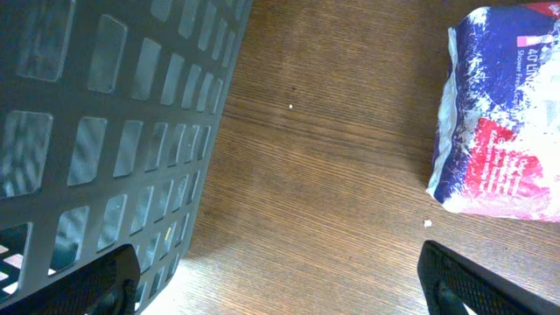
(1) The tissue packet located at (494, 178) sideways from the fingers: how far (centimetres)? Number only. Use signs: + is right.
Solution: +13.2
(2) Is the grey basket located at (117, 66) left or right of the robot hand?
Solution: left
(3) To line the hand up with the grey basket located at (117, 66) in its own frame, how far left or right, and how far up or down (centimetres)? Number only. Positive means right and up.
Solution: (-6.4, +5.6)
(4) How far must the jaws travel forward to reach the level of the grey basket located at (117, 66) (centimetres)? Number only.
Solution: 4.5
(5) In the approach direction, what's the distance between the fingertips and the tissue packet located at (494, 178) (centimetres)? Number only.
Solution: 8.0
